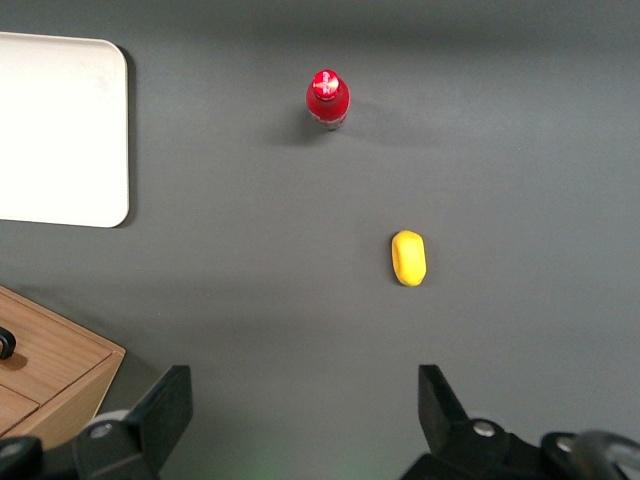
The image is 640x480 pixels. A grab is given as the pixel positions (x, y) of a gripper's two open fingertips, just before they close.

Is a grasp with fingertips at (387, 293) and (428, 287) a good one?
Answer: No

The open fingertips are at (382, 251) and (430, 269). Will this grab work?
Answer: Yes

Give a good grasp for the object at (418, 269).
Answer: [[385, 258], [427, 254]]

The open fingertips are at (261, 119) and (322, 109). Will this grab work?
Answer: No

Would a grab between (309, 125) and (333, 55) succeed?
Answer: Yes

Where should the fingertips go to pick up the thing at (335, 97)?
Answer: [[299, 100], [353, 97]]

